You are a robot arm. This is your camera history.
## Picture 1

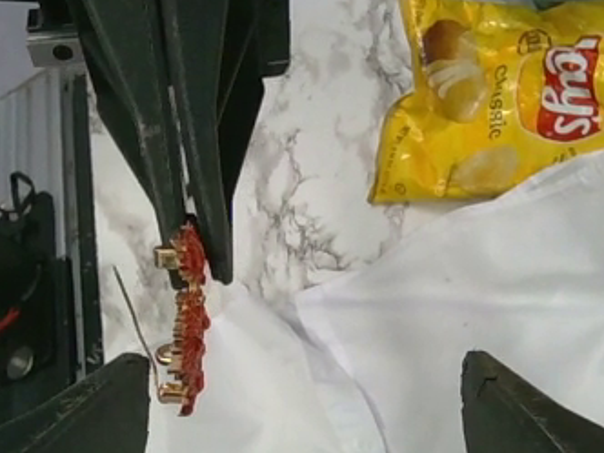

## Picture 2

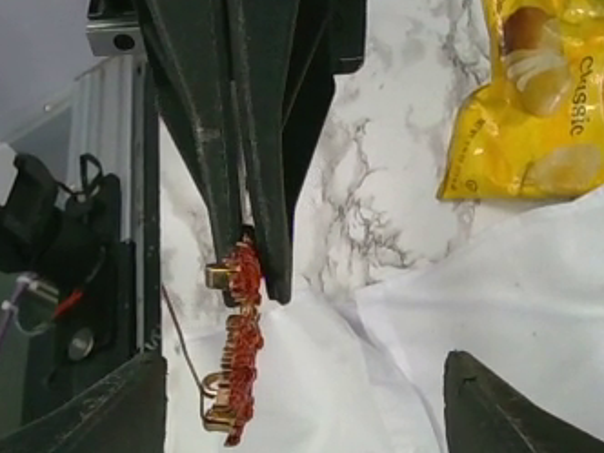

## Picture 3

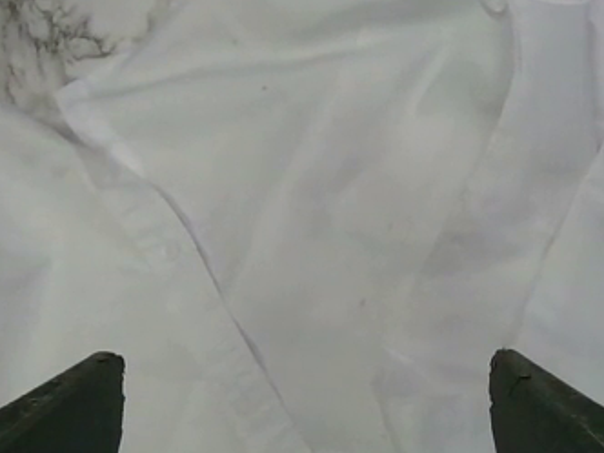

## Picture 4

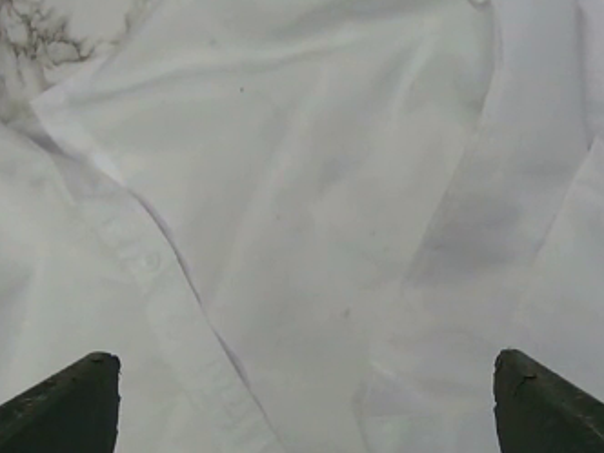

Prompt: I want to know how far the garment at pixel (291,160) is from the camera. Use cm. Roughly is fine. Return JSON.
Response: {"answer_cm": 36}

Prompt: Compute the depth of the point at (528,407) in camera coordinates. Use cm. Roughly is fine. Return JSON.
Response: {"answer_cm": 12}

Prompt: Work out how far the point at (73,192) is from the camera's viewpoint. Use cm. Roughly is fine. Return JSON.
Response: {"answer_cm": 39}

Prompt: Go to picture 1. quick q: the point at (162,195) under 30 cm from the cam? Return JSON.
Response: {"answer": true}

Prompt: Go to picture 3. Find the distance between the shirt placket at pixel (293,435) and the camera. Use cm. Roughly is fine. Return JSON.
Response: {"answer_cm": 34}

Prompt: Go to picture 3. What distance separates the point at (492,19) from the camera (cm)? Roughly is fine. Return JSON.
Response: {"answer_cm": 35}

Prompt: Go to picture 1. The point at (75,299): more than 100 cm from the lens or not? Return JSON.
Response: {"answer": false}

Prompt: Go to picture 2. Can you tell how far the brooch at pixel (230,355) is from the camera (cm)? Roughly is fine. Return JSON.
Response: {"answer_cm": 15}

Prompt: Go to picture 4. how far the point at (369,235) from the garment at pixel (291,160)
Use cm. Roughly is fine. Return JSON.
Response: {"answer_cm": 6}

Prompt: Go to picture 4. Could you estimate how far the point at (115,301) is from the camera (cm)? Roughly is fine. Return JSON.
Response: {"answer_cm": 38}

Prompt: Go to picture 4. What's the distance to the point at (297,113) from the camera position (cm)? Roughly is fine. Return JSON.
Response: {"answer_cm": 36}

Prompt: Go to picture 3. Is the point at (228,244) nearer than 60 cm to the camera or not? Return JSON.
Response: {"answer": true}

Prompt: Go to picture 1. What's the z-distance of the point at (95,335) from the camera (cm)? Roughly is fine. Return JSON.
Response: {"answer_cm": 62}

